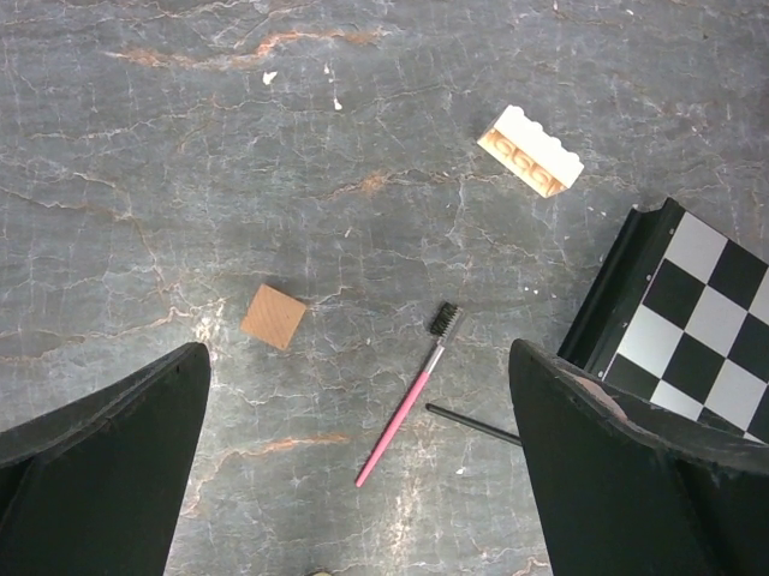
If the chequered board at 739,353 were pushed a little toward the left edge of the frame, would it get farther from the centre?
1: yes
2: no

2

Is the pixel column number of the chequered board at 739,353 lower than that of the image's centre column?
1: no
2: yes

1

